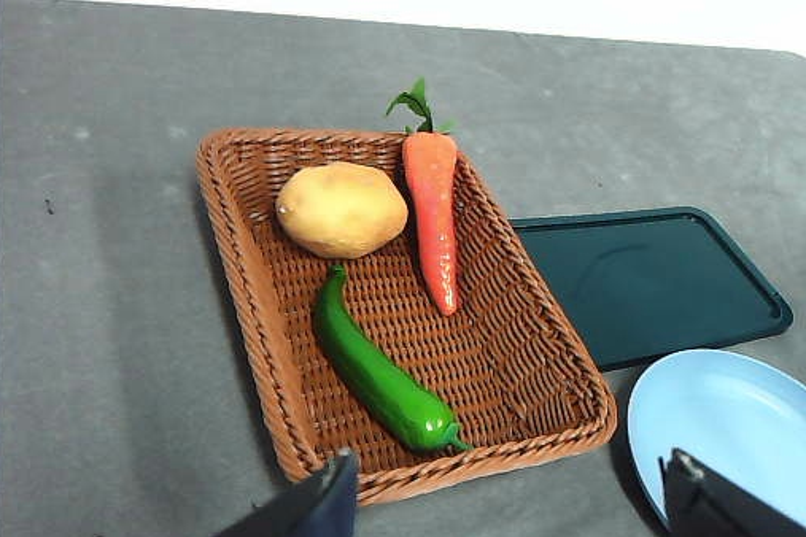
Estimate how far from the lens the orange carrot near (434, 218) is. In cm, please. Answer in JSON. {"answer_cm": 50.5}
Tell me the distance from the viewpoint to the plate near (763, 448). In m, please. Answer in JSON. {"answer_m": 0.526}
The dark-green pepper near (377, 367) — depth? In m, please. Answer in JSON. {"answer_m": 0.415}
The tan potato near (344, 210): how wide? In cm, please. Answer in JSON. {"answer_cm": 8.6}
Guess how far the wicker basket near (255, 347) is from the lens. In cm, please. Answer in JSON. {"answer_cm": 37.6}
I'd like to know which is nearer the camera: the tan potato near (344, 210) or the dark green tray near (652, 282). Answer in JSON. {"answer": "tan potato"}
